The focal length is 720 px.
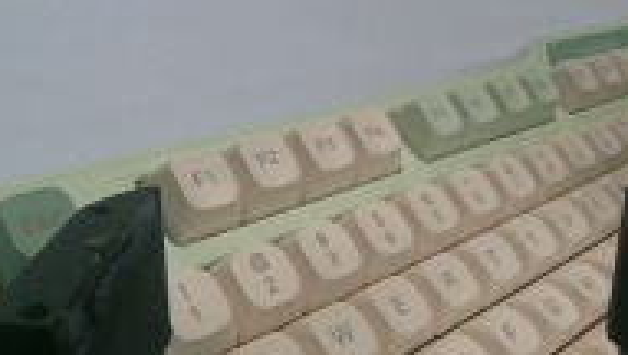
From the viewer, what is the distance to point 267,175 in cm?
16.9

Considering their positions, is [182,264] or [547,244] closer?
[182,264]

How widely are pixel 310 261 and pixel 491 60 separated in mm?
214

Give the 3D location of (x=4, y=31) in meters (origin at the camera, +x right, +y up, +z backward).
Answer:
(-0.100, 0.047, -0.235)

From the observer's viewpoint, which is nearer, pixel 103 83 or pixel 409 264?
pixel 409 264

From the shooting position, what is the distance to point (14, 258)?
132 mm

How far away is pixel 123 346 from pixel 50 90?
15.7 cm

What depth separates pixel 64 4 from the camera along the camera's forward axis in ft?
0.836

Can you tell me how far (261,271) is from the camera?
15.1 cm

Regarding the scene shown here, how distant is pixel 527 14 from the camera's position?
15.56 inches

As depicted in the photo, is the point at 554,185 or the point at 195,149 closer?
the point at 195,149

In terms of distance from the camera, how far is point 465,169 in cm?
20.4

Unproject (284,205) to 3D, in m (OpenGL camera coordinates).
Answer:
(-0.007, -0.007, -0.175)

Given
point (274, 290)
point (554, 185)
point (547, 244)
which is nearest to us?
point (274, 290)

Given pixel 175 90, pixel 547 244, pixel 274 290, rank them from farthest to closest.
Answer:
pixel 175 90 > pixel 547 244 > pixel 274 290

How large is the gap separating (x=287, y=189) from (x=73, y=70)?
0.329 feet

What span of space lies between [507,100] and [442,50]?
99mm

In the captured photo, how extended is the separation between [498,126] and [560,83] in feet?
0.173

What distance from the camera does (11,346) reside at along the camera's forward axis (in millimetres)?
69

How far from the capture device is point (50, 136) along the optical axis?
0.208 metres

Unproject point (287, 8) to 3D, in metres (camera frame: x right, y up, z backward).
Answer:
(-0.011, 0.071, -0.308)

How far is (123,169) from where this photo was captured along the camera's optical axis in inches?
6.55

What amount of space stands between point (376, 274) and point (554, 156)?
8.9 centimetres
